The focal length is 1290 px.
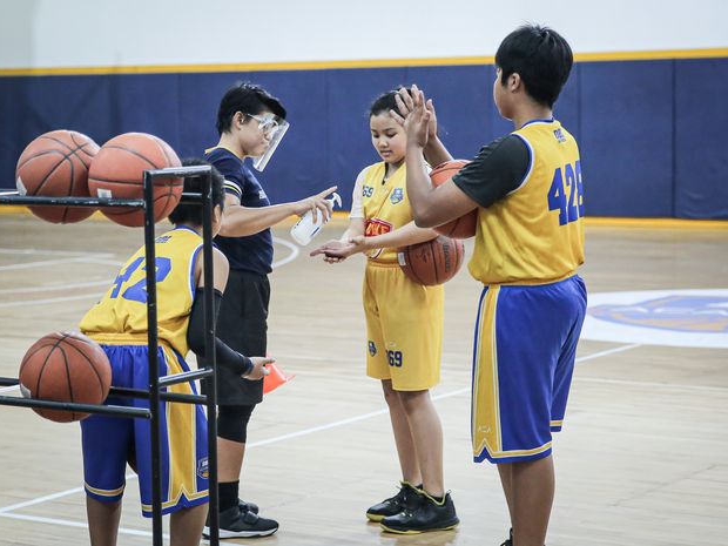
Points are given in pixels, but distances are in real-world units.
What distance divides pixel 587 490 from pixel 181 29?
17009 millimetres

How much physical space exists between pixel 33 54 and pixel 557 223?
795 inches

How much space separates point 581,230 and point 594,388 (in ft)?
12.6

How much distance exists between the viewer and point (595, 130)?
18.5m

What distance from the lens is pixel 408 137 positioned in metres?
3.99

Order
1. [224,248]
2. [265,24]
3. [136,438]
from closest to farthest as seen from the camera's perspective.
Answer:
[136,438], [224,248], [265,24]

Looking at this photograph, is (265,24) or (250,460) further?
(265,24)

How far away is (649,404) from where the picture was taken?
7205mm

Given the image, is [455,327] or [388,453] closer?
[388,453]

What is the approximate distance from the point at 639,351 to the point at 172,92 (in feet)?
46.2

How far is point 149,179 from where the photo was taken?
331 cm

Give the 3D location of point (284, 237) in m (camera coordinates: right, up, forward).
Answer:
(-1.12, 0.50, 18.22)

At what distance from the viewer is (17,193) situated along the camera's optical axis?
374 cm

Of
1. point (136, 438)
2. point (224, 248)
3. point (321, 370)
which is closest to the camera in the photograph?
point (136, 438)

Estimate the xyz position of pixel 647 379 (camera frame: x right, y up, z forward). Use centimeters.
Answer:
(175, -66, 793)

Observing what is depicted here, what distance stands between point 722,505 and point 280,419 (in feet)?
8.61

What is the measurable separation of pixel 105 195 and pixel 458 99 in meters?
16.2

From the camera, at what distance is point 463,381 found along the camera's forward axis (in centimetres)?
799

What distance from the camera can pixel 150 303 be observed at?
338 centimetres

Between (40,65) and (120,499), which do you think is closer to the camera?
(120,499)

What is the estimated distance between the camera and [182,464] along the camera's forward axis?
12.5ft

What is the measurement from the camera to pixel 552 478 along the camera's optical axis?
388 cm

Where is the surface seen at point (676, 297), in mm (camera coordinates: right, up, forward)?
(2772, -218, 11388)
